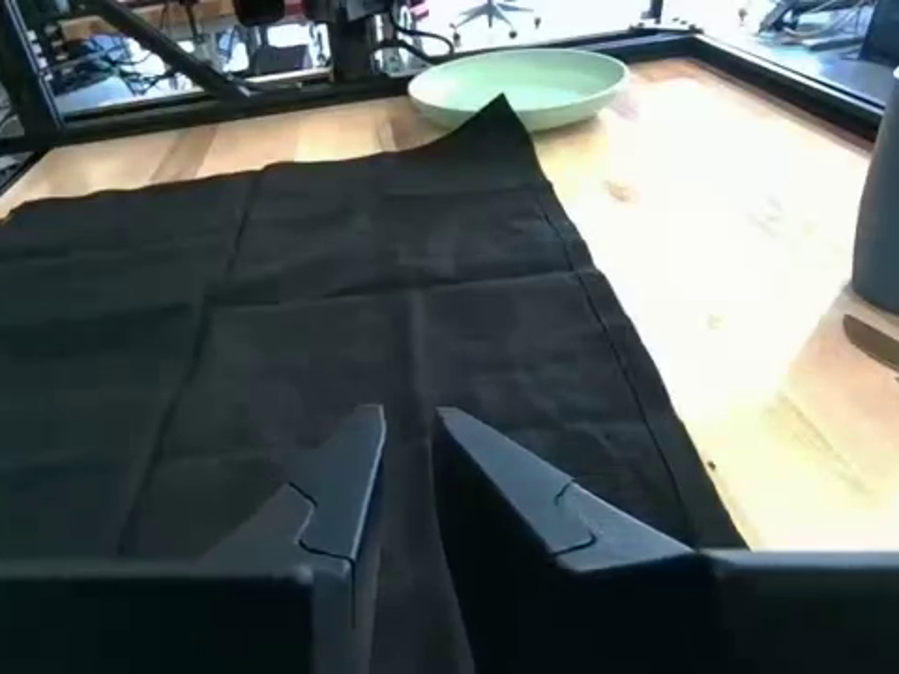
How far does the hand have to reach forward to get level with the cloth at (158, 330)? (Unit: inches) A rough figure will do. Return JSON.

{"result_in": 9}

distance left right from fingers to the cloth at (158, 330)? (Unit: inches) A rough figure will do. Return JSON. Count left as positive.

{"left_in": 5}

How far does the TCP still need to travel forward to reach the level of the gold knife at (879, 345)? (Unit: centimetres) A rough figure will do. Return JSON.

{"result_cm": 16}

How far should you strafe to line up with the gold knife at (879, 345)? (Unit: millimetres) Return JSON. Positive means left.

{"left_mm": -222}

